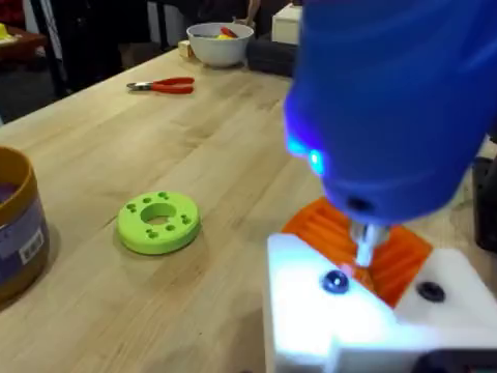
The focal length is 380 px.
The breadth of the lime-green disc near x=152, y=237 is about 8.6 cm.
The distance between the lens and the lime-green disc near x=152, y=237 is 38.9 cm.
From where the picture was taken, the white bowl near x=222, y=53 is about 82.8 cm away.
